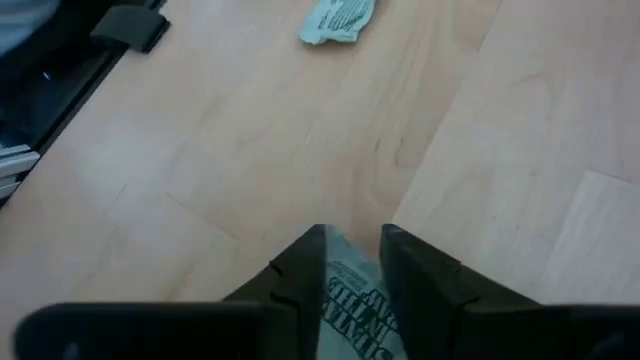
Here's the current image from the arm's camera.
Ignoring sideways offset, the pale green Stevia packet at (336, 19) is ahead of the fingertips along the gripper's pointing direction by 2.8 cm.
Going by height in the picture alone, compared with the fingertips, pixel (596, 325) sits lower.
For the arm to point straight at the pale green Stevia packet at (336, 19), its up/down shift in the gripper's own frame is 6.9 cm up.
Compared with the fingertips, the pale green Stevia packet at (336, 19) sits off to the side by 0.5 cm to the left.
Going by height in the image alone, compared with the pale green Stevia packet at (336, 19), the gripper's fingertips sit lower.
